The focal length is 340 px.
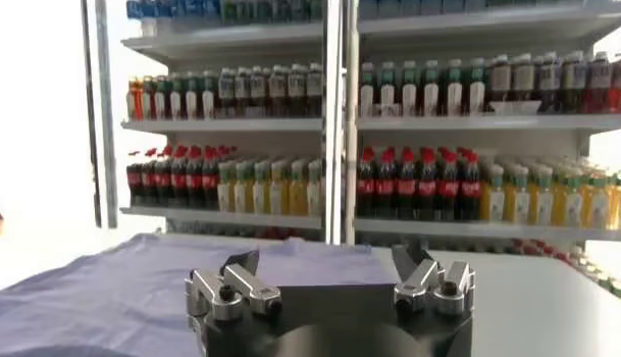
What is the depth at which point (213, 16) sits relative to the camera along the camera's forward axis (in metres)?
0.890

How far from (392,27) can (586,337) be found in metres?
0.666

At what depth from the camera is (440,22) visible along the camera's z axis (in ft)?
2.408

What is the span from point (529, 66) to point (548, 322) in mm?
596

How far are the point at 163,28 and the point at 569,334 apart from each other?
3.415ft

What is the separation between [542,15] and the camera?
69.0 centimetres

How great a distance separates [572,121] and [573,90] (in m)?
0.083

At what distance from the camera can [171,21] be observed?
0.912m

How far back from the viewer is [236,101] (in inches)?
34.12

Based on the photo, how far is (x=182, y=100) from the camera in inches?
36.09

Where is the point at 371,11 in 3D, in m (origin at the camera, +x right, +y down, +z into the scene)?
(0.141, -0.382, 0.774)

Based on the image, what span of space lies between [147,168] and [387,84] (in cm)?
64.0

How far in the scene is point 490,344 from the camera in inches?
11.41

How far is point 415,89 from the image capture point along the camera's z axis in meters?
0.738

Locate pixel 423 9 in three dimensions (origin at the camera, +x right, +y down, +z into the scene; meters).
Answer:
(0.258, -0.384, 0.765)

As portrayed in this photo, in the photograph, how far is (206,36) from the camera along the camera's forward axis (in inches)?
33.74

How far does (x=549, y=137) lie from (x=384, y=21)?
53.6 centimetres

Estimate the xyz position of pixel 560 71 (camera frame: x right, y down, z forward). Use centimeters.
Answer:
(53.6, -22.8, 70.9)
